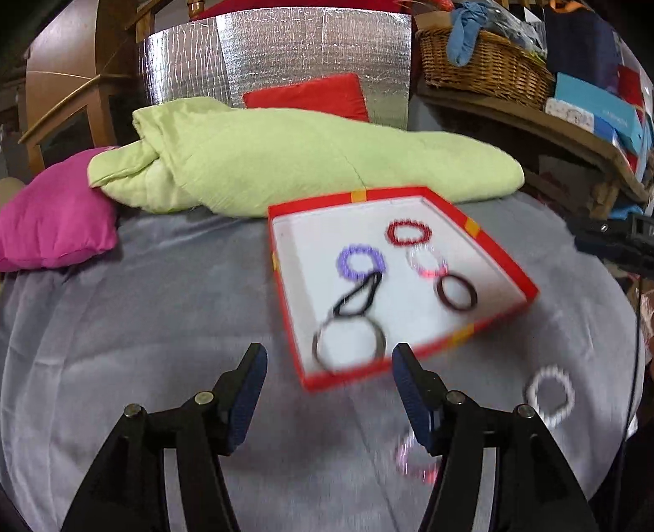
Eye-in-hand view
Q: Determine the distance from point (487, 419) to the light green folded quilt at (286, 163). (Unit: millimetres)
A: 367
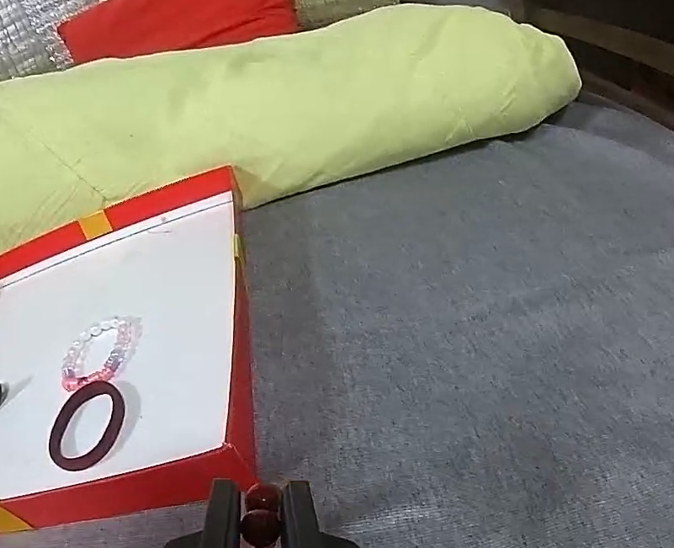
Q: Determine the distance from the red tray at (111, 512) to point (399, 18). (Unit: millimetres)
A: 433
